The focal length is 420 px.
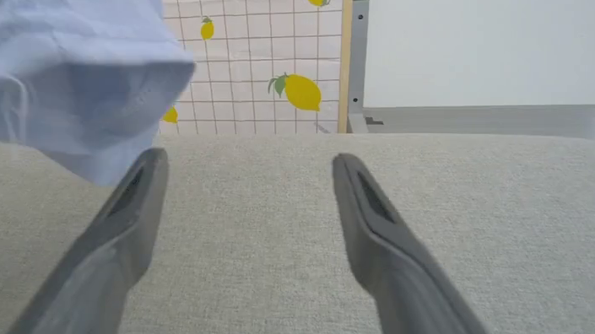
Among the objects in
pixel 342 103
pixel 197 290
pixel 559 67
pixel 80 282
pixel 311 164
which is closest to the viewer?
pixel 80 282

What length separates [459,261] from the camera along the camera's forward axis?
0.980 ft

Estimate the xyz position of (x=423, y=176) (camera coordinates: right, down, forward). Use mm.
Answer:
(109, 7, 388)

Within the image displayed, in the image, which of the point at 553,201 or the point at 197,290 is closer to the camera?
the point at 197,290

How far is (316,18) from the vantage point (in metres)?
0.86

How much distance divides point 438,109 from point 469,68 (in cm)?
12.9

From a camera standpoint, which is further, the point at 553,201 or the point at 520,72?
the point at 520,72

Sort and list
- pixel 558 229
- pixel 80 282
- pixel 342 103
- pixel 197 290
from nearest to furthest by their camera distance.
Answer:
pixel 80 282
pixel 197 290
pixel 558 229
pixel 342 103

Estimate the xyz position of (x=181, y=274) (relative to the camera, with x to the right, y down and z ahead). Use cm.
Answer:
(-7.8, 7.2, 27.7)

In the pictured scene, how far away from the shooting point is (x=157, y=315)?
25.2 centimetres

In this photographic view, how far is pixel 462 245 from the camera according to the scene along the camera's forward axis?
1.029 ft

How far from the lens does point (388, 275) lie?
0.266 ft

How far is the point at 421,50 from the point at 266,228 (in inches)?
35.21

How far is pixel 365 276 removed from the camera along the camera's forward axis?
8.9cm

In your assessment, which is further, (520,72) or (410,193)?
(520,72)

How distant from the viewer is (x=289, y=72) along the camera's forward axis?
36.41 inches

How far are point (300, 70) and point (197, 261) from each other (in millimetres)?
697

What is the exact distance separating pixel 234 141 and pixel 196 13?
1.731 feet

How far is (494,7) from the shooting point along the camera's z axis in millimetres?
1014

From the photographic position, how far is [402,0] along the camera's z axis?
1.01 meters

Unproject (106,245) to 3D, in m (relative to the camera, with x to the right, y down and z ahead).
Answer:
(-0.036, 0.015, 0.077)

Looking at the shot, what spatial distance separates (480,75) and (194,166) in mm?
936

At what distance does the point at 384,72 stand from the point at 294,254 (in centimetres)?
90.0
